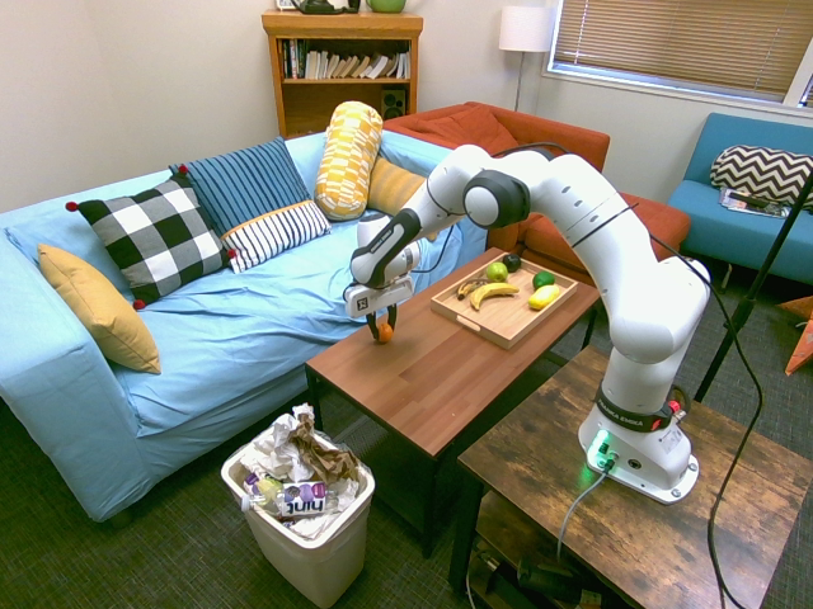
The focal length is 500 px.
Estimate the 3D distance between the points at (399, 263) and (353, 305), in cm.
19.9
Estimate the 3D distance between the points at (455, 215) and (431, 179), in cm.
8.7
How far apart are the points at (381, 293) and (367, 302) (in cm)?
4.6
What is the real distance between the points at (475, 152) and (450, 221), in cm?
15.2
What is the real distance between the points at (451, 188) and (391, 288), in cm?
44.5
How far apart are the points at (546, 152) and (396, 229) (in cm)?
32.9
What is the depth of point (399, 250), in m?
1.076
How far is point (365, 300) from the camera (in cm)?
131.8
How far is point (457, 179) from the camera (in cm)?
95.1
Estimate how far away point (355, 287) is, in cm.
130.0
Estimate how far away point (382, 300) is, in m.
1.348
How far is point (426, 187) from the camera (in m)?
1.019
